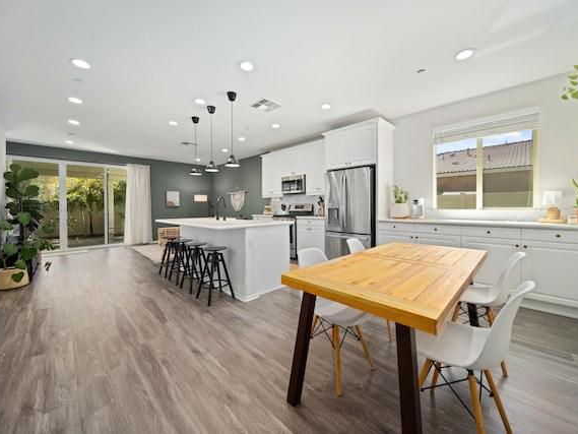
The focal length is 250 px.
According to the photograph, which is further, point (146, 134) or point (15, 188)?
point (146, 134)

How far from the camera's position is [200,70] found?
2808 mm

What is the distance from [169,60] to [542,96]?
174 inches

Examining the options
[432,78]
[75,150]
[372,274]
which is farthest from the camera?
[75,150]

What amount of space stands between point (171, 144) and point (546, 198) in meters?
6.98

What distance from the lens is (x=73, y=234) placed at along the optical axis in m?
6.84

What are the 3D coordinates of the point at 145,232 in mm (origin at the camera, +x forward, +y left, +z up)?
(7674, 4316, -461)

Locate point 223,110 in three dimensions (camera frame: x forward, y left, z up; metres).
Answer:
(3.96, 1.02, 1.69)

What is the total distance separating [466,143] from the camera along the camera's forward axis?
362 cm

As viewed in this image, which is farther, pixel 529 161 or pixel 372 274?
pixel 529 161

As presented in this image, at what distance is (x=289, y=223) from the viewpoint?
3.58m

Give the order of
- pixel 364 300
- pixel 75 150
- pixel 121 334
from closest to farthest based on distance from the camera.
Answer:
pixel 364 300
pixel 121 334
pixel 75 150

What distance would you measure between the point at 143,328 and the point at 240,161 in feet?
20.8

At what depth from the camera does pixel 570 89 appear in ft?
4.81

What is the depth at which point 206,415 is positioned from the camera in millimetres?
1444

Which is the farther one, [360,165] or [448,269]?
[360,165]

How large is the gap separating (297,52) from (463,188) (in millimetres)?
3091

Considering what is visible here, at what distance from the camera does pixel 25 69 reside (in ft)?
9.37

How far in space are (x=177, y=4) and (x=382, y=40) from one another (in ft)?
5.73

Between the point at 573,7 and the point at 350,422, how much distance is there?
3417mm

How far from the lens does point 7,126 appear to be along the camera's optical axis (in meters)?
4.77

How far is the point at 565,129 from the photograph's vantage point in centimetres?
283

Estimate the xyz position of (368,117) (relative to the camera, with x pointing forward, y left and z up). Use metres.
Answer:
(4.25, -1.38, 1.73)
